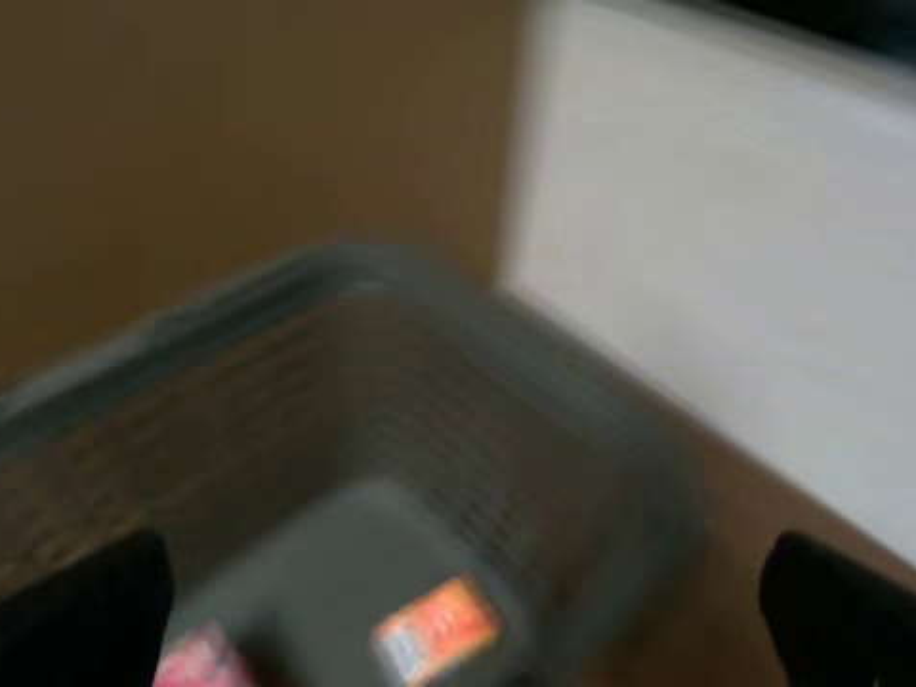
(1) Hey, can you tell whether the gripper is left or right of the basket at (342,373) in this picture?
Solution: right
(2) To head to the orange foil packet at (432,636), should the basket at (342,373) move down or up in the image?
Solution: down
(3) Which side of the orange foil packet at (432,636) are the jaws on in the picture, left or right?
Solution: right
